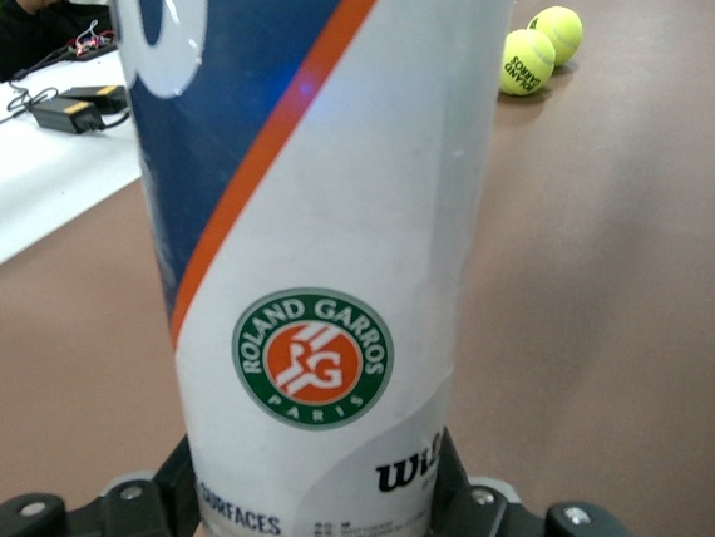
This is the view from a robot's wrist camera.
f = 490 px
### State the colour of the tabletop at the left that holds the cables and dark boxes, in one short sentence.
The tabletop is white.

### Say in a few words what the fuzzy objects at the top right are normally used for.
Playing tennis

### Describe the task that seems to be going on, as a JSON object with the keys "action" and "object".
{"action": "gripping or approaching to grasp", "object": "tennis ball can"}

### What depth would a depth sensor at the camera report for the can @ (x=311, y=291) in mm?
The distance between the camera and the can @ (x=311, y=291) comes out to 77 mm.

